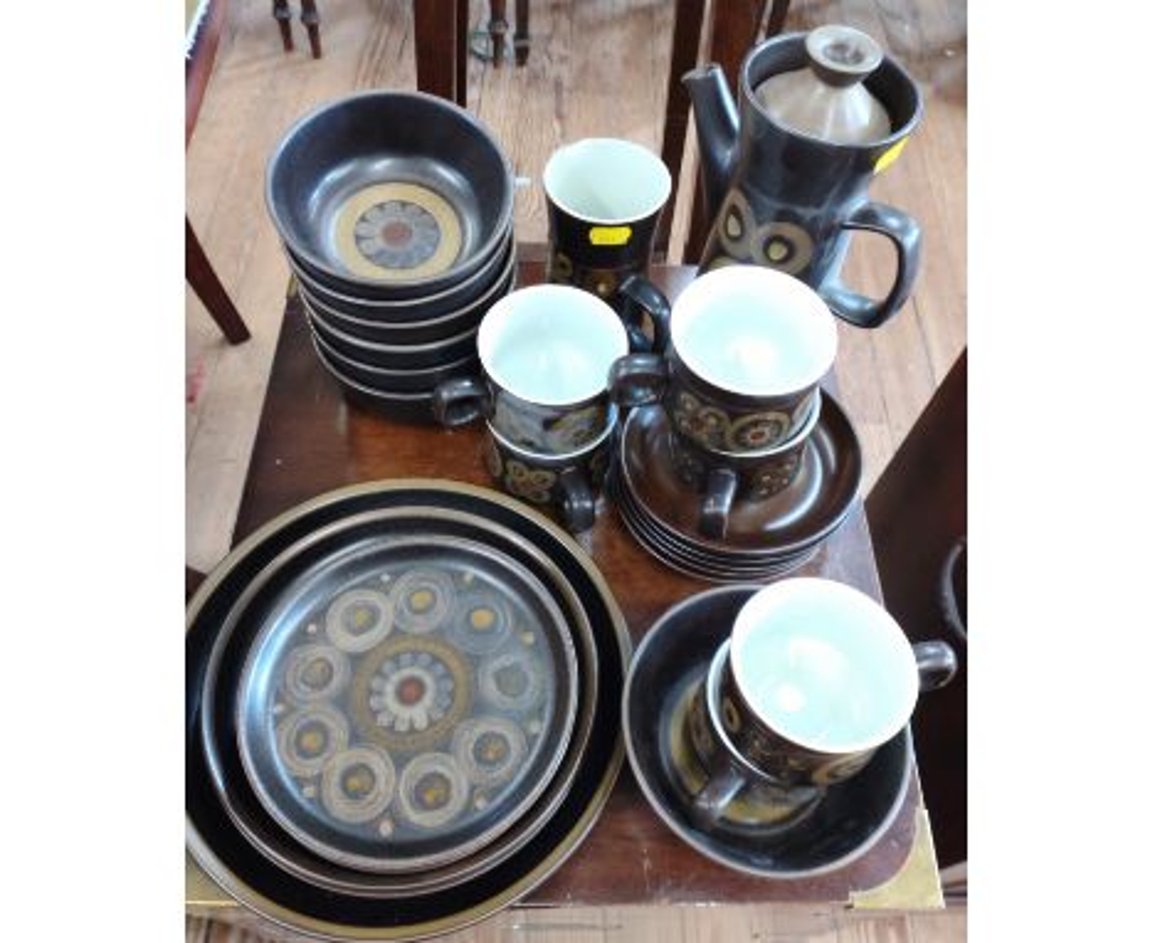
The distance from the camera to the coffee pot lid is 32.0 inches.
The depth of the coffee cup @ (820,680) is 31.5 inches.
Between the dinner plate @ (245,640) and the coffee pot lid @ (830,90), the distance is 18.0 inches.
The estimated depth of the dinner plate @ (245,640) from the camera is 31.8 inches.
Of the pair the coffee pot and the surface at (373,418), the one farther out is the surface at (373,418).
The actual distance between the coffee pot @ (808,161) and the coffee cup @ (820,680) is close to 11.5 inches.
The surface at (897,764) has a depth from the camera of 30.2 inches.
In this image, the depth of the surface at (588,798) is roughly 30.1 inches.
